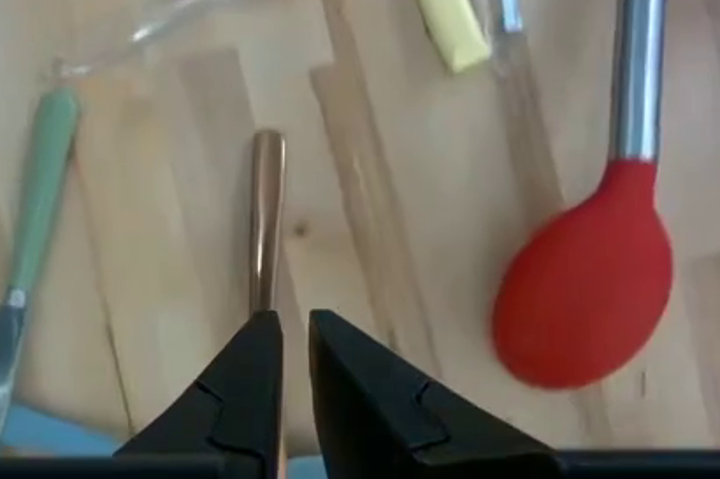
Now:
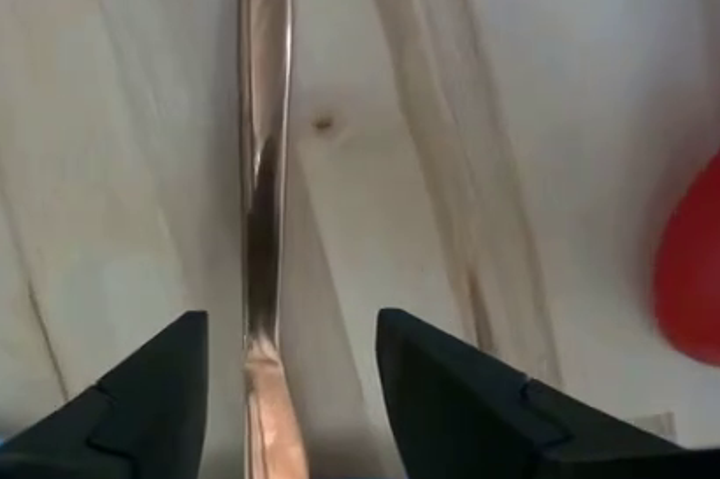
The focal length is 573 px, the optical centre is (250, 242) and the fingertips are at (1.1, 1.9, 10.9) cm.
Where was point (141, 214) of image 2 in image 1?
[184, 280]
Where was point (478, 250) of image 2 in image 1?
[391, 306]
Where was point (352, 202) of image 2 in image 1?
[316, 277]
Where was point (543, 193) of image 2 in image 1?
[429, 275]
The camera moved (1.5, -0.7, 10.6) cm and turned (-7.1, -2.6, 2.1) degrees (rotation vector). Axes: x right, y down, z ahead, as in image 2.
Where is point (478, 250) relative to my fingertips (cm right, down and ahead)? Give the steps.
Match in image 1: (391, 306)
Lens distortion: small
Corrected for the turn = (391, 306) rotated by (7.1, 2.6, -2.1) degrees = (419, 229)
Shift in x = 419 - 478 = -59 px
Pixels from centre = 419 - 250 = 169 px
Depth = (focal length × move right - pixels from centre × move ahead) / shift = (573 × 1.5 - 169 × 10.6) / (-59) = (859.5 - 1791.4) / (-59) = -931.9 / (-59) = 15.8 cm
Right of the camera = (x - centre x) × depth / focal length = (478 - 250) × 15.8 / 573 = 6.3 cm
Down from the camera = (y - centre y) × depth / focal length = (250 - 242) × 15.8 / 573 = 0.2 cm
Offset = (right, down, depth) - fingertips = (6.3, 0.2, 15.8) - (1.1, 1.9, 10.9) = (5.2, -1.7, 4.9) cm
If I closed now, would that point be between the fingertips? no
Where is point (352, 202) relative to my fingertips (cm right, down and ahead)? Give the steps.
Match in image 1: (316, 277)
Lens distortion: small
Corrected for the turn = (316, 277) rotated by (7.1, 2.6, -2.1) degrees = (343, 203)
Shift in x = 343 - 352 = -9 px, too small to triangulate
Estimated depth ≈ 16.4 cm
Right of the camera = (x - centre x) × depth / focal length = (352 - 250) × 16.4 / 573 = 2.9 cm
Down from the camera = (y - centre y) × depth / focal length = (202 - 242) × 16.4 / 573 = -1.1 cm
Offset = (right, down, depth) - fingertips = (2.9, -1.1, 16.4) - (1.1, 1.9, 10.9) = (1.8, -3.0, 5.5) cm
If I closed now, would that point be between the fingertips? no
